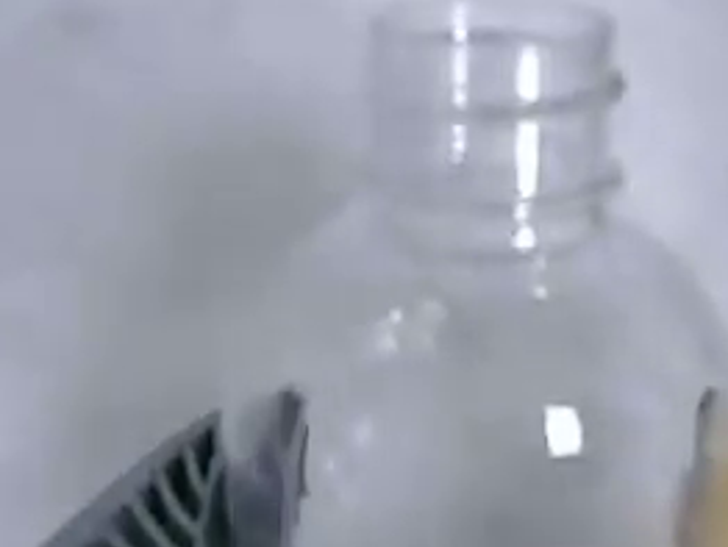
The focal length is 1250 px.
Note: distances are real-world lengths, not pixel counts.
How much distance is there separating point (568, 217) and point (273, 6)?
40 mm

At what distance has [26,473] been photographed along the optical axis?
0.142 meters

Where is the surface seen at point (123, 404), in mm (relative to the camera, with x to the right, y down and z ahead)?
(-26, 14, 139)

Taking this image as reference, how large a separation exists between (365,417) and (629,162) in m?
0.039

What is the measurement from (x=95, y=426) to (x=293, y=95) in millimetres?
43

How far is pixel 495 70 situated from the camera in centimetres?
13.0

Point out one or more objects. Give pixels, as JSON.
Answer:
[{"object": "clear bottle", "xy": [504, 320]}]

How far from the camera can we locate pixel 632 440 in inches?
5.25

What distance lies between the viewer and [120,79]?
0.129 m

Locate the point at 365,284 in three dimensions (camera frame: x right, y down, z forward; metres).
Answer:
(0.000, 0.001, 0.139)

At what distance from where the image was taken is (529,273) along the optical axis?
138mm

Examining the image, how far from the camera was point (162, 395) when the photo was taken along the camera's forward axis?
0.139 metres

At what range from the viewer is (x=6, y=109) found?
0.131 metres

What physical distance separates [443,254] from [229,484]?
0.034 meters

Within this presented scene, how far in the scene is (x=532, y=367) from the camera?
5.36 inches
